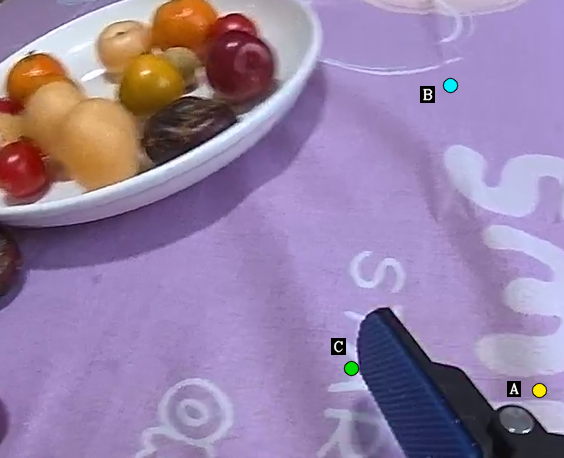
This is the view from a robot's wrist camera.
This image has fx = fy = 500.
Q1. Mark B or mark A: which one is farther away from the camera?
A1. mark B

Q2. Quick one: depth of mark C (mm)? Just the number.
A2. 167

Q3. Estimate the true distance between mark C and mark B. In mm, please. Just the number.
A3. 181

